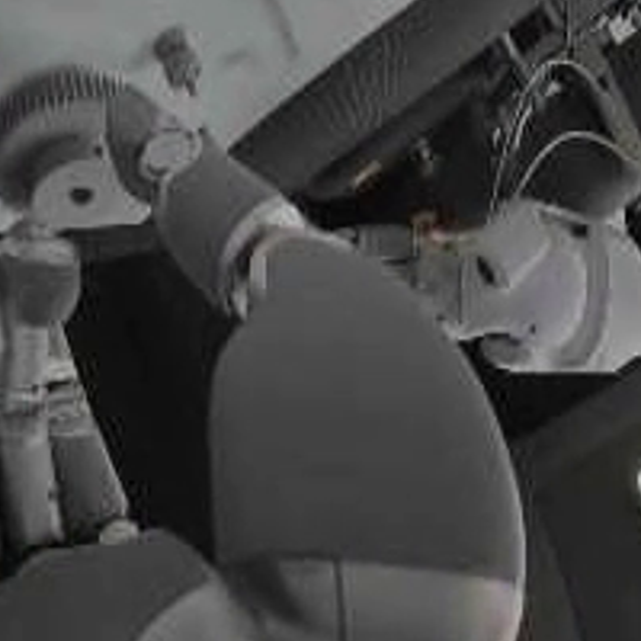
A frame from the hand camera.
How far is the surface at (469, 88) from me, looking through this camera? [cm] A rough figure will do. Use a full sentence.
From the viewpoint of this photo, the surface at (469, 88) is 143 cm away.
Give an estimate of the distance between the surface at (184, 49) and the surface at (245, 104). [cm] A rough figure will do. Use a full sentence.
The distance of the surface at (184, 49) from the surface at (245, 104) is about 11 cm.
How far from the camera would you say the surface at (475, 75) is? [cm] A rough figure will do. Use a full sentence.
From where the picture was taken, the surface at (475, 75) is about 139 cm away.
